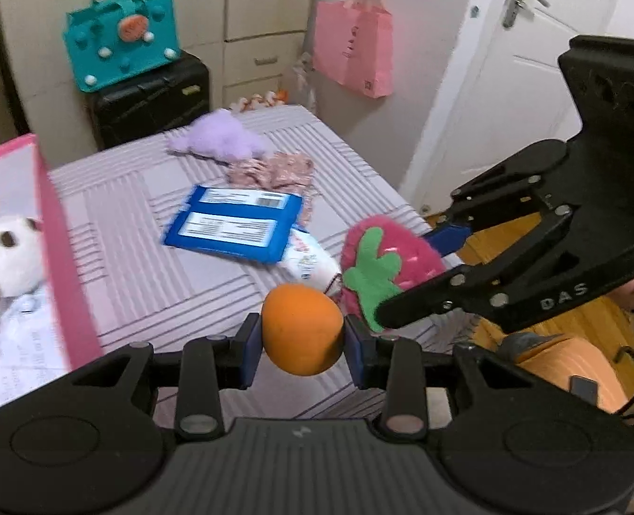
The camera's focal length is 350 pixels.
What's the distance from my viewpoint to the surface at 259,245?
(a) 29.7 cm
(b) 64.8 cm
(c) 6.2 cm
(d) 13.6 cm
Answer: (a)
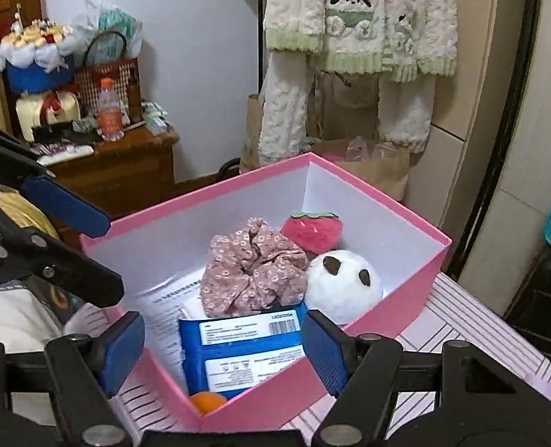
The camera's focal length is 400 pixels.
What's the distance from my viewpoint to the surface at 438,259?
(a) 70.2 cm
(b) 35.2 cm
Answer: (b)
